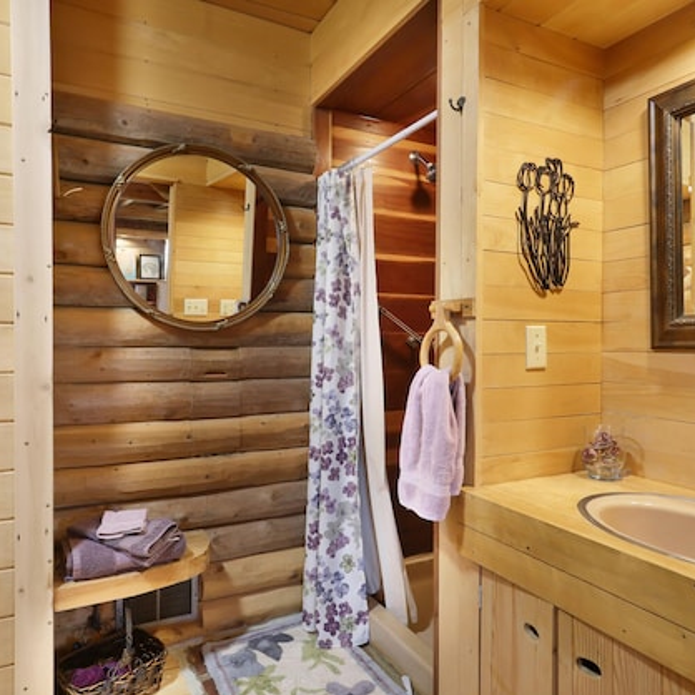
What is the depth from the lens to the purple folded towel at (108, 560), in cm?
172.4
